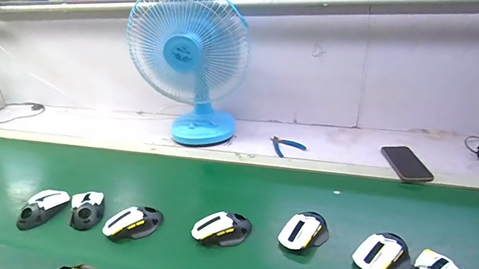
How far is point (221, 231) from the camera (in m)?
0.68
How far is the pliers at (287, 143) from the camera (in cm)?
102.6
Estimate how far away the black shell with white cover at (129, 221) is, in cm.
72.4
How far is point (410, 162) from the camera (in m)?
0.90
